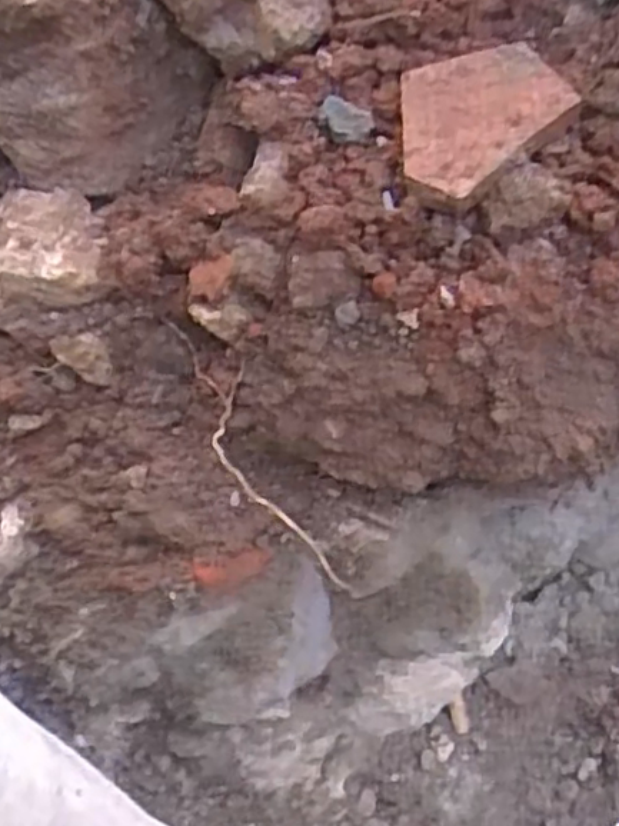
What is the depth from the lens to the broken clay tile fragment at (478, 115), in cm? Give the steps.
Edges: (403, 175), (541, 58)
Physical size parallel to the image plane ≈ 5.2 cm
Size in pixels = √((541 - 403)² + (175 - 58)²) = 181 px
Focal length ≈ 900 px
Distance from the camera = focal length · physical size / size in pixels = 900 · 5.2 / 181 = 25.9 cm
